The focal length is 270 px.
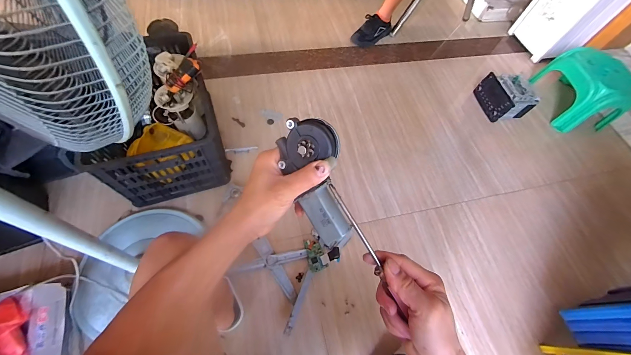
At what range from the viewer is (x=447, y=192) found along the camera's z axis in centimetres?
99.4

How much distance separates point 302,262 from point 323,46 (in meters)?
1.02

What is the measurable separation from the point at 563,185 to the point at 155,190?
1.46m

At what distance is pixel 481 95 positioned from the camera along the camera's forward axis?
1154mm

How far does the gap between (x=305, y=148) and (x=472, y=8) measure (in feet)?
5.31

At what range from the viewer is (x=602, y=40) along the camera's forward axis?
1.16 m

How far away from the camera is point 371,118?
1.13 meters

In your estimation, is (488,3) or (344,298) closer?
(344,298)

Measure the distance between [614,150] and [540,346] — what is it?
828 mm

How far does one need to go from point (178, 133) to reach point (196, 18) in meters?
0.77

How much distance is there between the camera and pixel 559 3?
45.24 inches

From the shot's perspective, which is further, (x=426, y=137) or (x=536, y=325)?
(x=426, y=137)

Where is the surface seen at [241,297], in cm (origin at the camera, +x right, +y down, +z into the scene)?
(-21.6, 35.1, 78.0)

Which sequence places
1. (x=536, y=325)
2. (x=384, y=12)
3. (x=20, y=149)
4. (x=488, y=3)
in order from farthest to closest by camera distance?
(x=488, y=3) > (x=384, y=12) > (x=536, y=325) > (x=20, y=149)

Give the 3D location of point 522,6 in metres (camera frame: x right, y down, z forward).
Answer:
(1.038, -0.855, 1.333)

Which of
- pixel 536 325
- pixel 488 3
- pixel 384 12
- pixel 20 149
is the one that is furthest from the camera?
pixel 488 3

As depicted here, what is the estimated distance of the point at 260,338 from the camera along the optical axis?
0.74 metres

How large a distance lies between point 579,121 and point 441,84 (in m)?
0.53

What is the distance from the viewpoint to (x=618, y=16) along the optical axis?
1.09m

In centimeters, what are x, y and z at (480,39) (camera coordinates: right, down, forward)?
(89.9, -75.3, 144.9)

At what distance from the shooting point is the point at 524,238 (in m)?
0.93

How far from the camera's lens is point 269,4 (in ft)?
4.68

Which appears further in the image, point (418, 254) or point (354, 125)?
point (354, 125)
